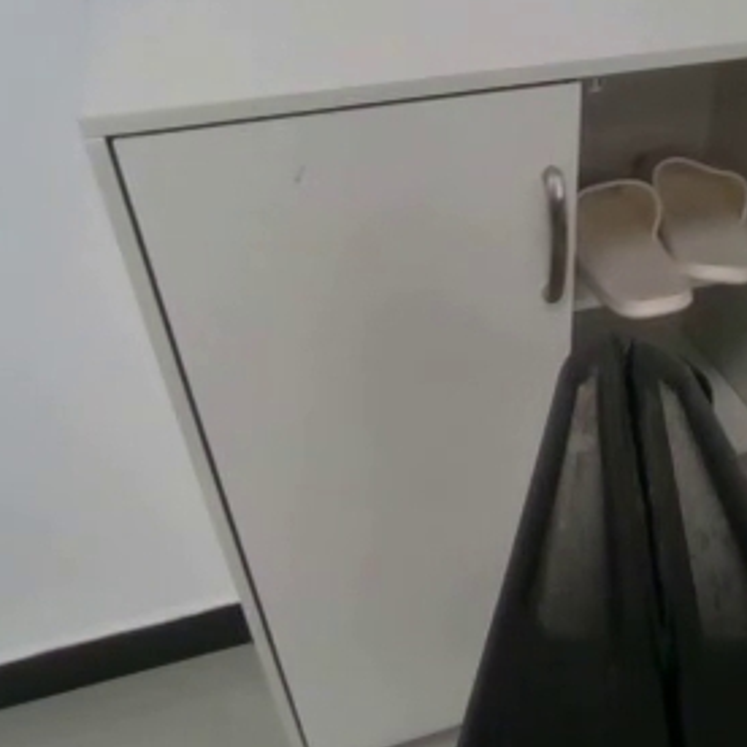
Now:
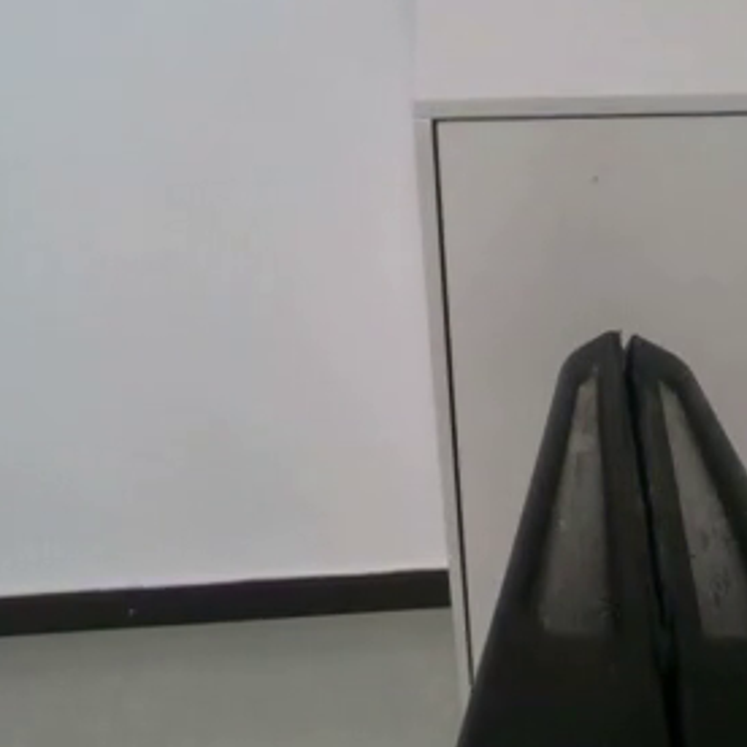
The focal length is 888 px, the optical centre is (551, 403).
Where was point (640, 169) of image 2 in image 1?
[340, 164]
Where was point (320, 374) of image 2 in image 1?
[83, 419]
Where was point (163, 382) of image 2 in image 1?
out of view
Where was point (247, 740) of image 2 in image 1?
out of view
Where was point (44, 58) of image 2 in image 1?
out of view
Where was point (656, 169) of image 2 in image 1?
[357, 162]
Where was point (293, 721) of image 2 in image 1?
out of view
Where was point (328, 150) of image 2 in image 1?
[41, 181]
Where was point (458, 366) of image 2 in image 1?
[197, 388]
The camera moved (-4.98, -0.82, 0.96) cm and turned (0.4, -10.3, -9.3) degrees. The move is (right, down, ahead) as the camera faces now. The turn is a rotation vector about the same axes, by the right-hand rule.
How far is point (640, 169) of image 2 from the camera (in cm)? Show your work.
Same point in image 1: (340, 164)
Lens distortion: small
Without the rotation = (340, 164) rotated by (-0.4, 10.3, 9.3) degrees = (543, 158)
Parallax in x = 543 - 640 = -97 px
Pixels from centre = 543 - 551 = -8 px
Depth = (focal length * move right - pixels from centre * move ahead) / parallax = (888 * (-4.98) - (-8) * 0.96) / (-97) = (-4422.24 - (-7.68)) / (-97) = -4414.56 / (-97) = 45.5 cm
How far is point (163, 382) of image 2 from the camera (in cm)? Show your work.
Same point in image 1: out of view, so can't triangulate
Depth ~ 84.4 cm
